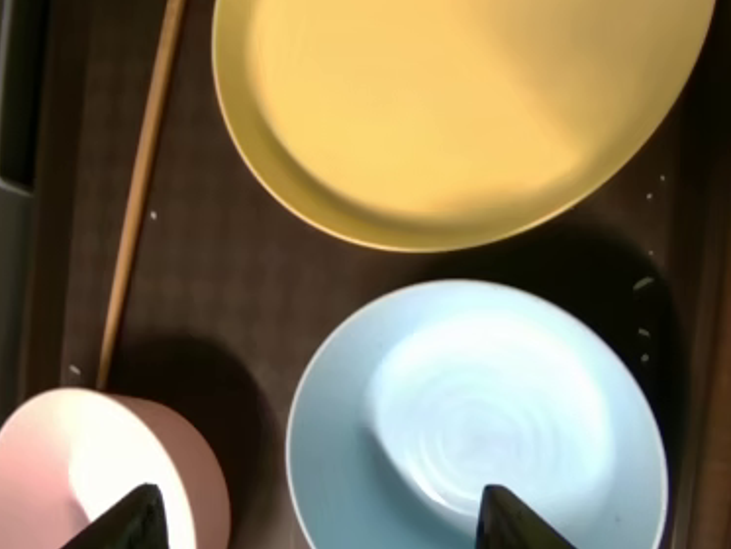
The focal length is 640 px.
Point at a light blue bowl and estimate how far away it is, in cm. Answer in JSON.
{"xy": [479, 455], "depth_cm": 24.1}
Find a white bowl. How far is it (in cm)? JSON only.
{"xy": [95, 487], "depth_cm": 31.5}
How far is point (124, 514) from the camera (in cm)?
8.7
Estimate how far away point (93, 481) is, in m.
0.314
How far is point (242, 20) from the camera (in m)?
0.273
